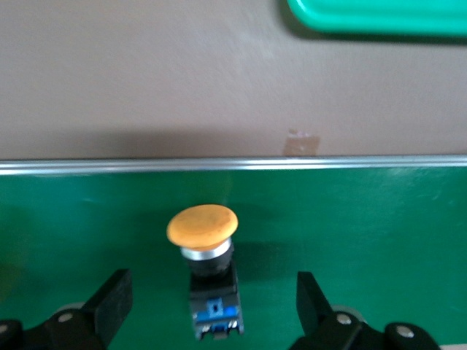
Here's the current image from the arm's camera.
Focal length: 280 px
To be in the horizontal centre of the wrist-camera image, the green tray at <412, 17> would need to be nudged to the left.
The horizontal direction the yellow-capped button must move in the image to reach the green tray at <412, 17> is right.
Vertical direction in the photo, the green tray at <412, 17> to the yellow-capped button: down.
